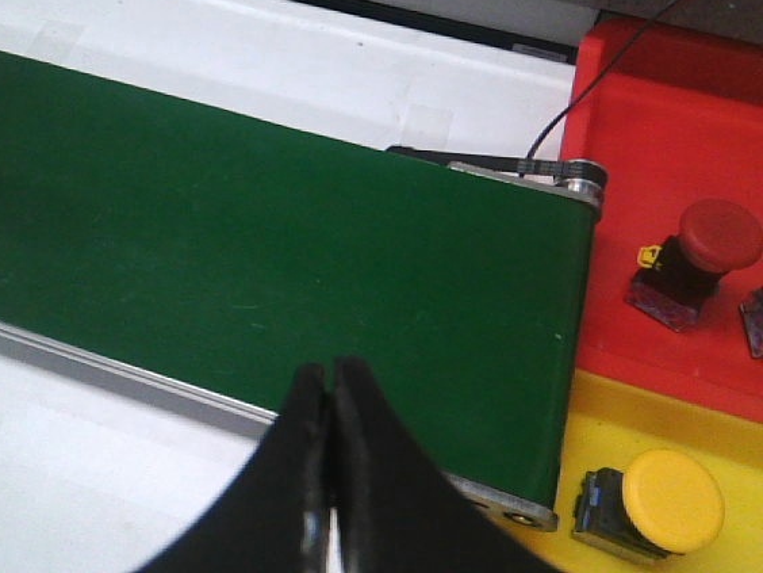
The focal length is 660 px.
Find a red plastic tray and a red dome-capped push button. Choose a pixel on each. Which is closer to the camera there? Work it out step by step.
Red plastic tray: pixel (671, 122), depth ≈ 44.0 cm
Red dome-capped push button: pixel (719, 233), depth ≈ 31.4 cm
Depths: 31.4 < 44.0
Closer: red dome-capped push button
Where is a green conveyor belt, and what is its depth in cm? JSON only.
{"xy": [214, 248], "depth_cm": 32.3}
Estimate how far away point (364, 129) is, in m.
0.445
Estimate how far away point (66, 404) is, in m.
0.356
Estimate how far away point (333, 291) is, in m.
0.311
